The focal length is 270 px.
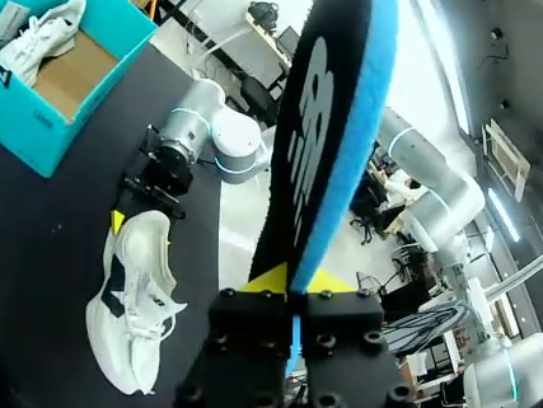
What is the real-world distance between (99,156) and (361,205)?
3.58 meters

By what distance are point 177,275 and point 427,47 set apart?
4.13 meters

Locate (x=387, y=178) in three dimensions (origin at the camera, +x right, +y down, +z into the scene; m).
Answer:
(2.030, -0.415, 4.395)

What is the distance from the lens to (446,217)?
18.39 inches

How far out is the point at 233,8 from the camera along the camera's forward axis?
2.46 meters

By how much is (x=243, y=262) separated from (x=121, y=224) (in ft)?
4.88

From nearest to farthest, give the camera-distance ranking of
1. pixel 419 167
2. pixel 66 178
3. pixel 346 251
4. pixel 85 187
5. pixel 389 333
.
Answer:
pixel 66 178 → pixel 85 187 → pixel 419 167 → pixel 389 333 → pixel 346 251

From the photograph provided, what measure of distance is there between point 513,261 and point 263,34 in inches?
261.22

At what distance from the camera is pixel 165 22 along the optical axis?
7.814ft

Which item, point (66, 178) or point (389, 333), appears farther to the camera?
point (389, 333)

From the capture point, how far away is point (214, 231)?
63.3cm

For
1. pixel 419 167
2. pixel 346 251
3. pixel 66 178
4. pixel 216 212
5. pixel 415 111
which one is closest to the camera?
pixel 66 178

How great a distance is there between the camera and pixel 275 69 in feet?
10.34

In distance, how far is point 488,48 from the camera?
247.4 centimetres

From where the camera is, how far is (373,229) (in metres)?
4.88

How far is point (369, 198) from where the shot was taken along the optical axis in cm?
348.4

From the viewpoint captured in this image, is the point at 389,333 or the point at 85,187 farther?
the point at 389,333

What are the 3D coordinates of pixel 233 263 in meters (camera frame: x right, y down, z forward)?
(-0.256, 0.402, 1.753)

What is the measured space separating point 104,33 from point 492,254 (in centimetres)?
705.1

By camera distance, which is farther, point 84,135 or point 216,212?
point 216,212

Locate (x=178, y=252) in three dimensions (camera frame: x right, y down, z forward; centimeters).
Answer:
(-19.0, 10.2, 52.1)

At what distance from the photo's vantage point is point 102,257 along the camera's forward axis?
37.8 centimetres

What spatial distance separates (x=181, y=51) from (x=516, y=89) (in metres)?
4.97
